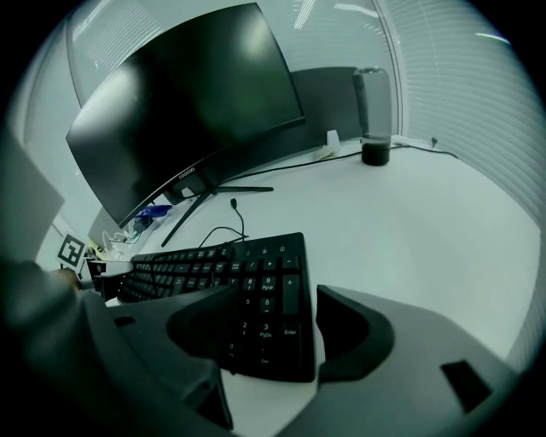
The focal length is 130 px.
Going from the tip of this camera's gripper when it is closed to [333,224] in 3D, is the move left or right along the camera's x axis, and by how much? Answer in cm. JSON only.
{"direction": "right", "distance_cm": 8.9}

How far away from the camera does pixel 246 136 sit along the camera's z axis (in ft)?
0.831

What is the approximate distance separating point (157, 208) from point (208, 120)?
0.363 m

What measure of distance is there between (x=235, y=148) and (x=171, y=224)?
1.062ft

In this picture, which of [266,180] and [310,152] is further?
[310,152]

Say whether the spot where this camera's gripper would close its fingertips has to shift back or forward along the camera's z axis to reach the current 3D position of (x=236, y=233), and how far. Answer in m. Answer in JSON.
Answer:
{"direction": "forward", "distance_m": 0.111}

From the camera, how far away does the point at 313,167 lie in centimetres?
30.2

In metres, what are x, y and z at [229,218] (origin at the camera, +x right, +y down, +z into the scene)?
(-0.092, -0.004, 0.258)

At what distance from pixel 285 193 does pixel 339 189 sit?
0.340 feet

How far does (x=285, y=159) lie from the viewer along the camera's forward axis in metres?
0.393

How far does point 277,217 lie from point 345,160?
235 millimetres

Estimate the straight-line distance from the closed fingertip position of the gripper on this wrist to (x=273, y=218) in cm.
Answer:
12.1

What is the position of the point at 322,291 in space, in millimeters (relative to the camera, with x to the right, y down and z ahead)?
(32, 47, 76)

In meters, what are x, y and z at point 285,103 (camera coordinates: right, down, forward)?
(0.025, -0.262, 0.232)

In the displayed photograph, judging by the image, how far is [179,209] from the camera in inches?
16.62

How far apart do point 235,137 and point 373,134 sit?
0.958ft

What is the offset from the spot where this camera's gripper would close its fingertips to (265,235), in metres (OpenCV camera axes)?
(-0.006, -0.030, 0.089)

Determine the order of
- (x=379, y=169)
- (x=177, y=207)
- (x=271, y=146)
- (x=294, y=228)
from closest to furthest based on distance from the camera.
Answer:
(x=294, y=228) → (x=379, y=169) → (x=271, y=146) → (x=177, y=207)

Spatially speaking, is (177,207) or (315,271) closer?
(315,271)

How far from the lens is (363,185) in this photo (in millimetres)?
202

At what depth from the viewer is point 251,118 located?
235 mm

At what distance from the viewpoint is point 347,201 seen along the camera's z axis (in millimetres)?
189

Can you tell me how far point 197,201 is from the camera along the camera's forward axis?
0.340 m

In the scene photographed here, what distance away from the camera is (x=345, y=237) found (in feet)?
0.486

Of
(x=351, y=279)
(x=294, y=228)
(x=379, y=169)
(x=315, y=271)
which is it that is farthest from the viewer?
(x=379, y=169)

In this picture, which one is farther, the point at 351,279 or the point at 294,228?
the point at 294,228

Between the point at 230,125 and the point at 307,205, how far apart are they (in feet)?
0.764
